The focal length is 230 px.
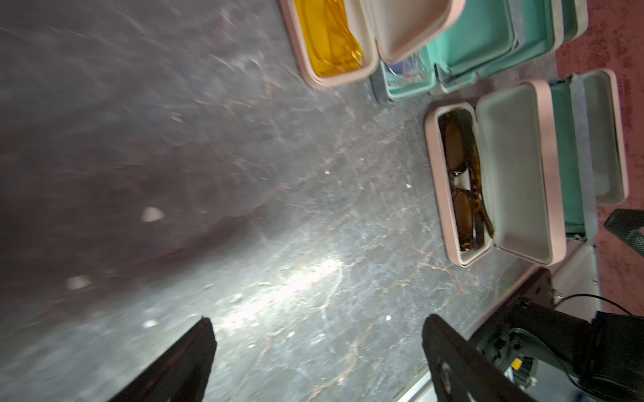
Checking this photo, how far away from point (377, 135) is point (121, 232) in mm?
208

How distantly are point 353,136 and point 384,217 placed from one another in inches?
3.14

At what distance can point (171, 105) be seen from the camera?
145 mm

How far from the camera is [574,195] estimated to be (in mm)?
245

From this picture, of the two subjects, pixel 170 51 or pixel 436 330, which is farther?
pixel 170 51

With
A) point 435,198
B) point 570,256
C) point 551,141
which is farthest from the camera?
point 570,256

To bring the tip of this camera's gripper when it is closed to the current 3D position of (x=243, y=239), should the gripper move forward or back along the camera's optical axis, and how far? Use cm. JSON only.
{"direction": "forward", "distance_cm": 6.9}

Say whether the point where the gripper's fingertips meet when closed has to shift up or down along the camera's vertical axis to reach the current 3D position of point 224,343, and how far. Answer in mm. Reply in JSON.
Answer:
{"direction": "down", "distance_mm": 45}

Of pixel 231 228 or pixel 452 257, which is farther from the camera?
pixel 452 257

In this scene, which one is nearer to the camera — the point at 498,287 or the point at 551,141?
the point at 551,141

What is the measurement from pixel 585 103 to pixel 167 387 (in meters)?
0.379

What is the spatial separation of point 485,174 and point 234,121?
274 millimetres

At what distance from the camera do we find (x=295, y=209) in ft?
0.598

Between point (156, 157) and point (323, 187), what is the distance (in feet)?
0.386

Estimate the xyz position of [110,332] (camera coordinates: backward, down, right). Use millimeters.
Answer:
(-133, 74, -123)

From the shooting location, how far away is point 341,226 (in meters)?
0.201

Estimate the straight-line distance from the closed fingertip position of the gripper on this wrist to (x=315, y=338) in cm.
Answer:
11.2

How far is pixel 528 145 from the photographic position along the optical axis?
0.214 m

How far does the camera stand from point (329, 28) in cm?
17.8

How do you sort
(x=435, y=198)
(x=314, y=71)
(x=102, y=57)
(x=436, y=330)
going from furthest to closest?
1. (x=435, y=198)
2. (x=314, y=71)
3. (x=102, y=57)
4. (x=436, y=330)

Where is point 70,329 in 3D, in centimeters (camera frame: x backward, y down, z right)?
(-12.5, 6.8, -13.8)

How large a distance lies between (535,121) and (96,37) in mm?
326

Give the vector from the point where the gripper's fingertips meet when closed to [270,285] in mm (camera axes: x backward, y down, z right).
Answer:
(-79, 12, -38)

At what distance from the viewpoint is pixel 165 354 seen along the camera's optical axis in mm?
73

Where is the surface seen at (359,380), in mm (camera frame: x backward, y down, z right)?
(-211, 158, 37)

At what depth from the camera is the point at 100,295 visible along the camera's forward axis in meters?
0.131

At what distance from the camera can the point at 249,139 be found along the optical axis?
0.544 feet
